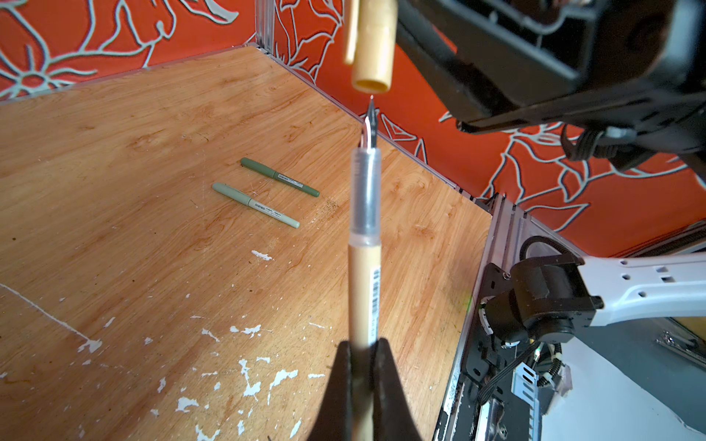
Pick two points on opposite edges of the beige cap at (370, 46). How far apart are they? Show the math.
Physical size ≈ 1.6 cm
Edges: (344, 46), (394, 47)
Size in the image = sqrt((394 - 344)^2 + (47 - 46)^2) = 50 px
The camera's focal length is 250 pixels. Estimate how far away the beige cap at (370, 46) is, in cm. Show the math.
Depth = focal length * physical size / size in the image = 250 * 1.6 / 50 = 8.0 cm
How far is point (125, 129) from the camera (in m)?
0.388
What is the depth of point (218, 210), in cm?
36.1
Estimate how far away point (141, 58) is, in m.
0.484
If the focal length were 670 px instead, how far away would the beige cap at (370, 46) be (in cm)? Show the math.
Depth = focal length * physical size / size in the image = 670 * 1.6 / 50 = 21.4 cm
